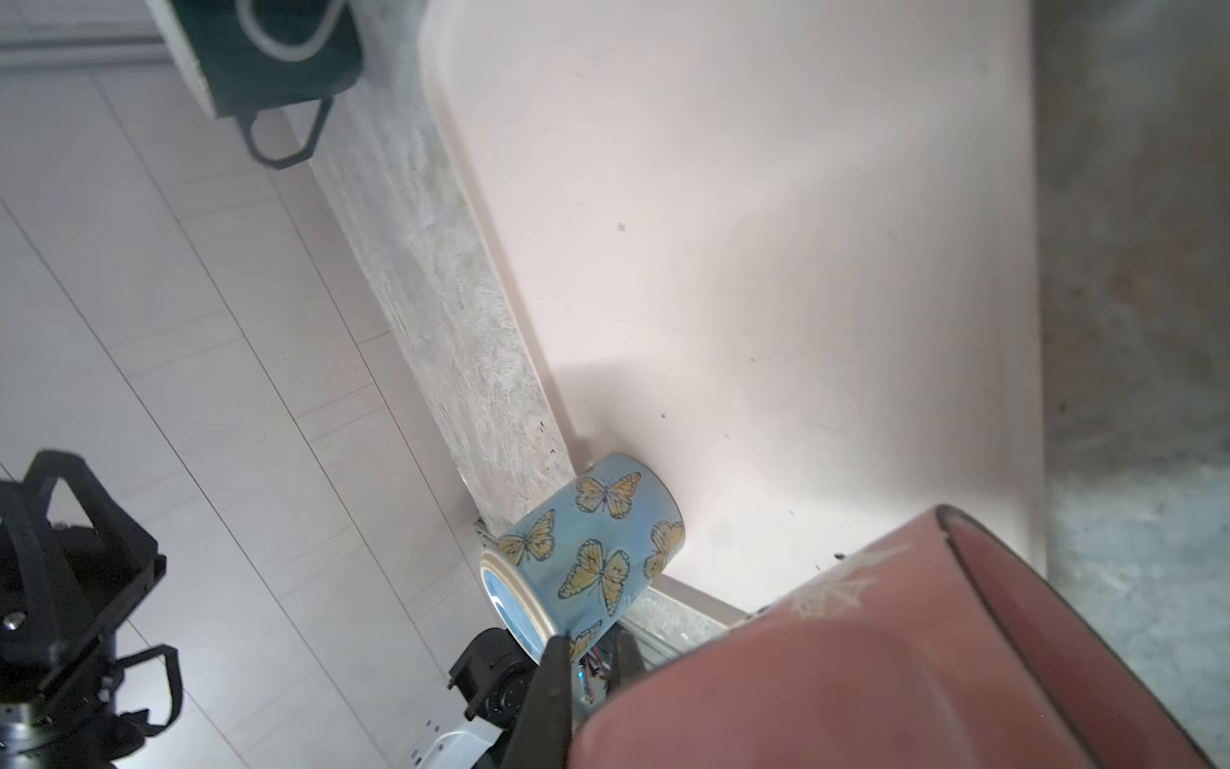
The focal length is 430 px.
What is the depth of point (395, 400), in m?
0.714
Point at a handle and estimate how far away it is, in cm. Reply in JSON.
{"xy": [245, 118], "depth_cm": 32.3}
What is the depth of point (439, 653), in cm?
77.9
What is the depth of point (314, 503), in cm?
65.6
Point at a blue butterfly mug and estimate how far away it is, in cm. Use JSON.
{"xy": [583, 554], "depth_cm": 25.0}
